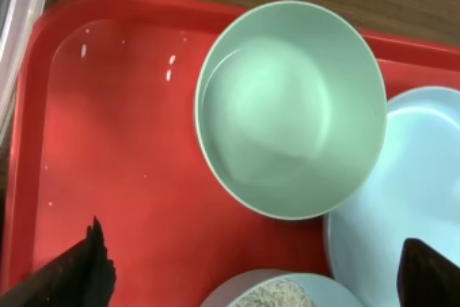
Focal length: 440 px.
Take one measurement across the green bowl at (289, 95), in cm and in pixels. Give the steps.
Actual size ≈ 12.2 cm
Opposite edges: (291, 2), (291, 219)
Size in the image = 219 - 2 = 217 px
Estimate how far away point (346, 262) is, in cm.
30.3
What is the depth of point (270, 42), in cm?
28.6
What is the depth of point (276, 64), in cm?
28.9
